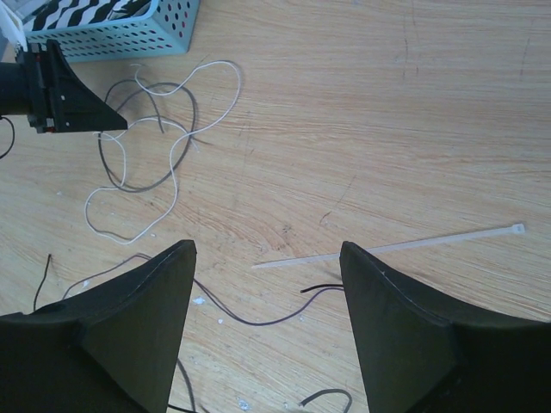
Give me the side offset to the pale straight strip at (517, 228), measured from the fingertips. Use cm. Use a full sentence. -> The TCP must translate sideways to align with the pale straight strip at (517, 228), by 20.6 centimeters to the right.
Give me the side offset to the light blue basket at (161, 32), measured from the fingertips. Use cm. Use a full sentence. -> The TCP must translate sideways to align with the light blue basket at (161, 32), by 13.8 centimeters to the left.
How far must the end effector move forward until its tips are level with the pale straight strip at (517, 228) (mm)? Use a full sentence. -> The remaining forward travel before the fingers are even with the pale straight strip at (517, 228) is 85 millimeters.
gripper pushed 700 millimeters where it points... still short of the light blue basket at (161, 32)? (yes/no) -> no
